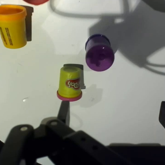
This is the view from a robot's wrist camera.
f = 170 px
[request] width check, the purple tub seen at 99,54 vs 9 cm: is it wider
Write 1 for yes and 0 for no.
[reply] 0
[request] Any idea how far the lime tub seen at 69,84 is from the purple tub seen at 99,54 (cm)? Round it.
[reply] 8 cm
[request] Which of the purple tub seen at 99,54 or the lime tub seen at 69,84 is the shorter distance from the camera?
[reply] the purple tub
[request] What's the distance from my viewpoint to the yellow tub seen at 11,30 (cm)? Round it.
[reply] 25 cm
